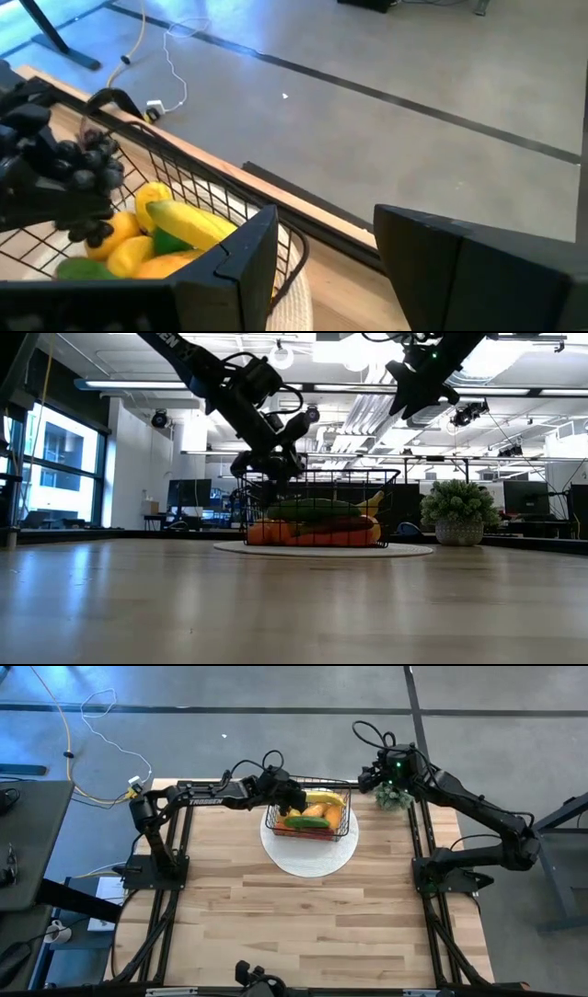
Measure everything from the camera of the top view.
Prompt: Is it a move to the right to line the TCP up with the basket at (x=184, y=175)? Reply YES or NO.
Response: NO

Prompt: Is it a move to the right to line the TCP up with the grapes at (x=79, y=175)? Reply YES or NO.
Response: NO

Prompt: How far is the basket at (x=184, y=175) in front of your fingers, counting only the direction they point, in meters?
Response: 0.333 m

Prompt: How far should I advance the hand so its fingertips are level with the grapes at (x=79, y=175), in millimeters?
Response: 152 mm

